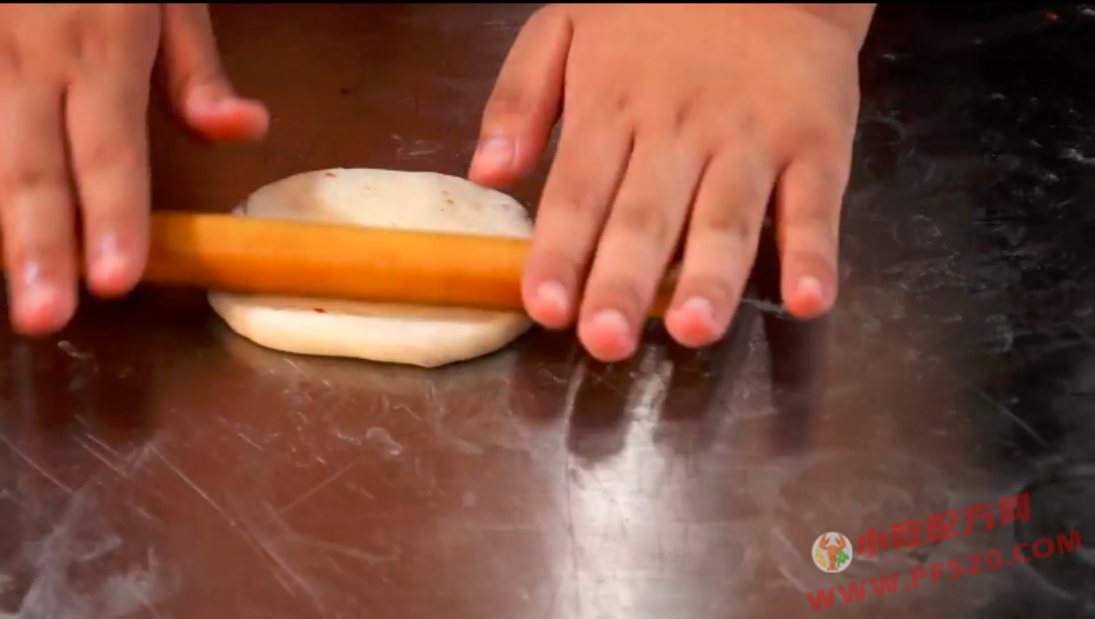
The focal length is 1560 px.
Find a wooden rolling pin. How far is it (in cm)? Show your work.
Position in the image: (341, 261)
Edges: (153, 246), (669, 290)
Size in the image = sqrt((669 - 153)^2 + (290 - 246)^2) = 518 px
Physical size: about 17.7 cm
Depth = focal length * physical size / size in the image = 1560 * 17.7 / 518 = 53.3 cm
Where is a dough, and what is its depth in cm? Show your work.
Position in the image: (364, 317)
Edges: (209, 295), (531, 233)
Size in the image = sqrt((531 - 209)^2 + (295 - 233)^2) = 328 px
Physical size: about 11.5 cm
Depth = focal length * physical size / size in the image = 1560 * 11.5 / 328 = 54.7 cm
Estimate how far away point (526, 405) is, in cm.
54.1
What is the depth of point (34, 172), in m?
0.518
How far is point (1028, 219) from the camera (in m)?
0.623
